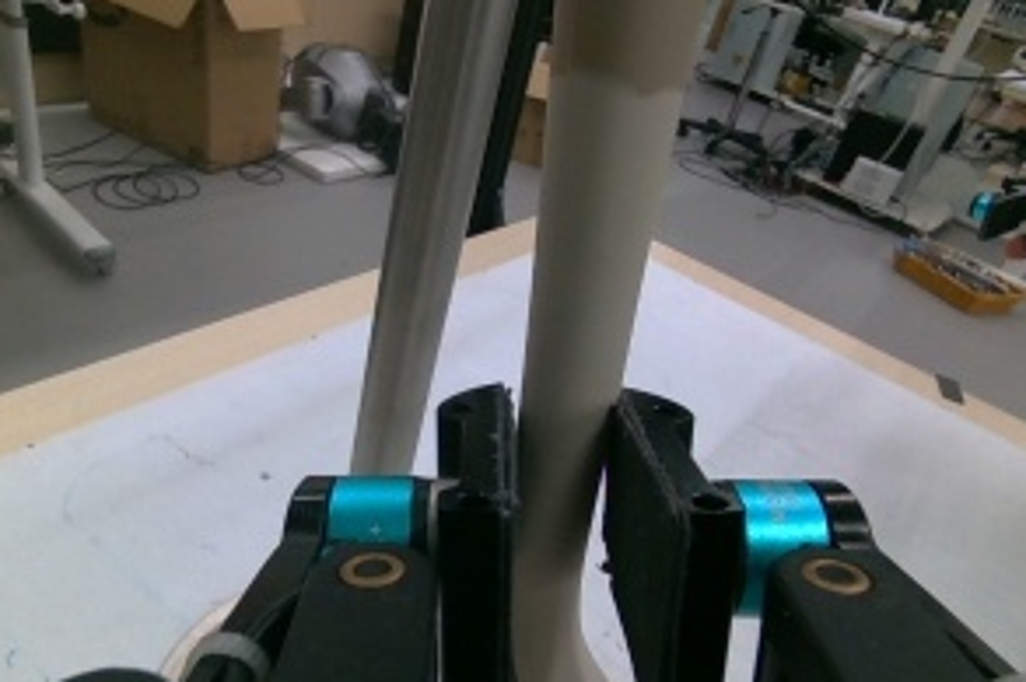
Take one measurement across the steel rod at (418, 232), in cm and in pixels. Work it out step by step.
Real size ≈ 1.7 cm
Edges: (389, 226), (461, 242)
Apparent size = sqrt((461 - 389)^2 + (242 - 226)^2) = 74 px
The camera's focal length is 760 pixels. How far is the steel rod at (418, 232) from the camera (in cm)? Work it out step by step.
Distance from the camera = focal length * real size / apparent size = 760 * 1.7 / 74 = 17.5 cm
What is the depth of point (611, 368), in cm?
9.4
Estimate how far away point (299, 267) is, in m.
1.914
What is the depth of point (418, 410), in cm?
21.5
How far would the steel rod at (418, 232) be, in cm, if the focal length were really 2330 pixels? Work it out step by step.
Distance from the camera = focal length * real size / apparent size = 2330 * 1.7 / 74 = 53.5 cm
